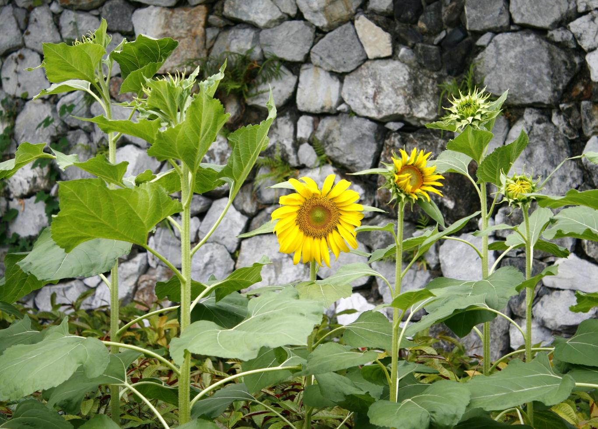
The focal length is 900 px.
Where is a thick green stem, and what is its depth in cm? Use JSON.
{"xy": [185, 294], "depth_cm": 166.7}
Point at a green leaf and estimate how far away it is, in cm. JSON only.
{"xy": [253, 328], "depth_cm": 149.5}
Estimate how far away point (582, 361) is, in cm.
168.2
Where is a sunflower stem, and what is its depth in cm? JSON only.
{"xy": [396, 293], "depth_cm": 169.3}
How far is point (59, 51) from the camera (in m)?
1.794
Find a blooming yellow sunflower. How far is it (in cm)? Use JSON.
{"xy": [318, 219], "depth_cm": 180.2}
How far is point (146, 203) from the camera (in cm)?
153.7
